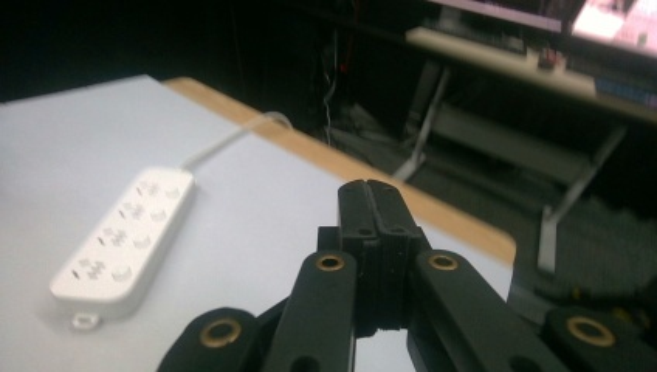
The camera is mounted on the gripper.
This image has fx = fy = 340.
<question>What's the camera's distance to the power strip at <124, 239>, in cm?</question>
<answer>35.3 centimetres.</answer>
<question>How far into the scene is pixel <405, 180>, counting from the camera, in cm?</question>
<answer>192.5 centimetres.</answer>
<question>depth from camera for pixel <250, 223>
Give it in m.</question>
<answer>0.447 metres.</answer>
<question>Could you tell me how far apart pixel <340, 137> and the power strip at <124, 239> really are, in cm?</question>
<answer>193.9 centimetres.</answer>
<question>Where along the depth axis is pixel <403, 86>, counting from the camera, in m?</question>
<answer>2.071 metres.</answer>
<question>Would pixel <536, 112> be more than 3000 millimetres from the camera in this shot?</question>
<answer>No.</answer>
